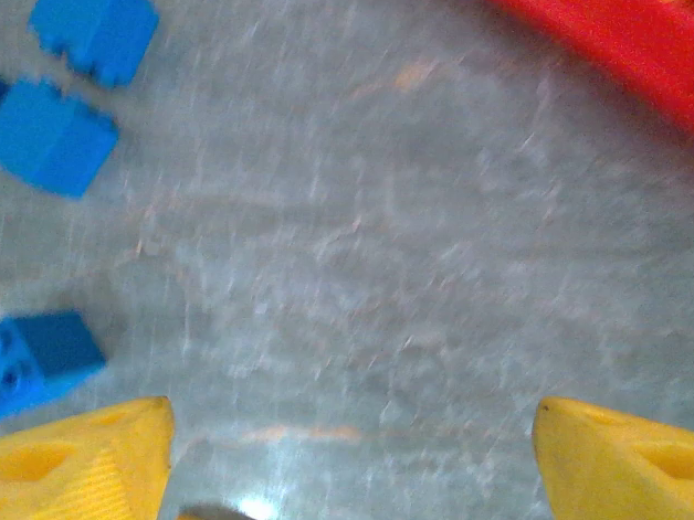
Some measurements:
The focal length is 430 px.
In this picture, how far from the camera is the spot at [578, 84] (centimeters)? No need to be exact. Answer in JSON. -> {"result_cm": 19}
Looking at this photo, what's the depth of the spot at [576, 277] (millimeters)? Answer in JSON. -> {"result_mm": 188}
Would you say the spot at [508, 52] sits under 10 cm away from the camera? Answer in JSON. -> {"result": false}
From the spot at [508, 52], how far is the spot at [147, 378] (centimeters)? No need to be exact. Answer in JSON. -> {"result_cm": 23}
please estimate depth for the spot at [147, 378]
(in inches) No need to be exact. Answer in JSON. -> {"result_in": 8}
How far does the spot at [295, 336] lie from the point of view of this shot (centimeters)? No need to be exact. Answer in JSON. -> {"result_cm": 20}
